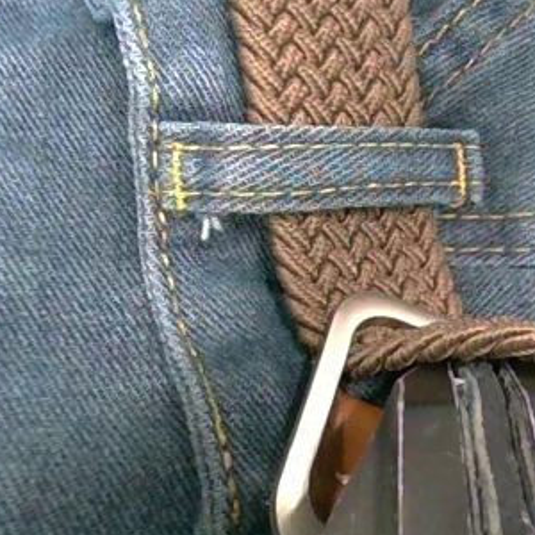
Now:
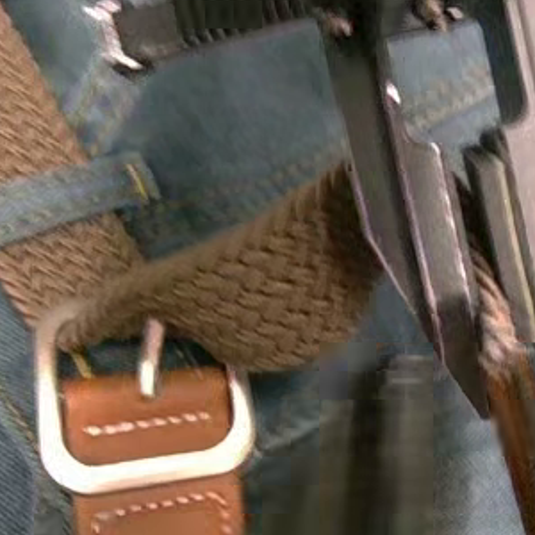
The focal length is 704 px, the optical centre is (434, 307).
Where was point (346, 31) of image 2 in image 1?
moved
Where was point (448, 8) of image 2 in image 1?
moved
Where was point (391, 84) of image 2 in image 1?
moved
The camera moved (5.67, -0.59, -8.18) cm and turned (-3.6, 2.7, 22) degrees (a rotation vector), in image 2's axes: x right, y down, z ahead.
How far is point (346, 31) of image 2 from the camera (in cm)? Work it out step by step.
Same point in image 1: it moved, so can't triangulate
Depth ≈ 11.0 cm
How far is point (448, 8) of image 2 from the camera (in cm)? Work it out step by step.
Same point in image 1: it moved, so can't triangulate
Depth ≈ 11.3 cm
